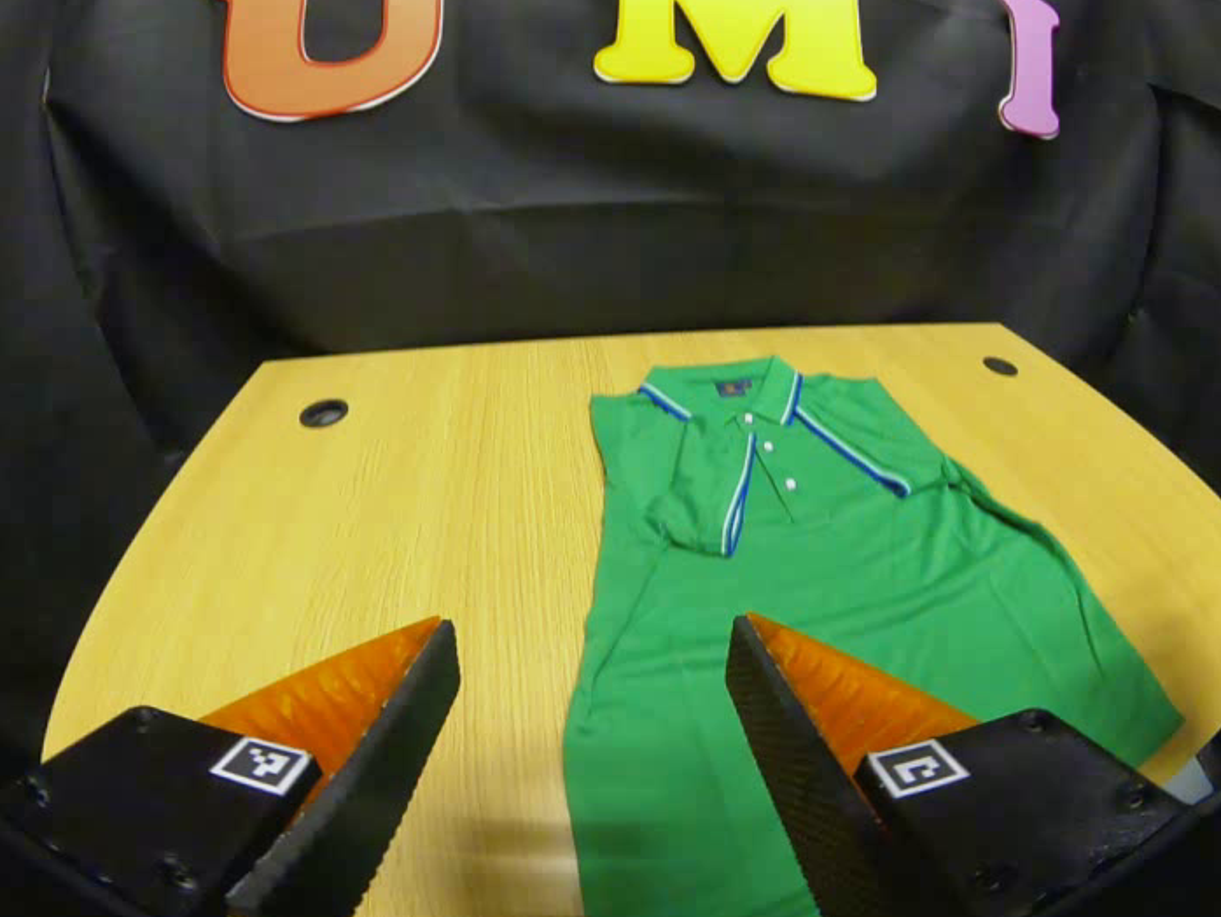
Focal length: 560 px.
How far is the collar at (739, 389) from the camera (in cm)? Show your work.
Real span ~ 15.4 cm
Edges: (642, 386), (800, 391)
Apparent span = sqrt((800 - 642)**2 + (391 - 386)**2) = 158 px
Distance = focal length * real span / apparent span = 560 * 15.4 / 158 = 54.6 cm
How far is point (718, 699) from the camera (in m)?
0.248
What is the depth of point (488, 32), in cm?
46.3
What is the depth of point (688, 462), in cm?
41.4
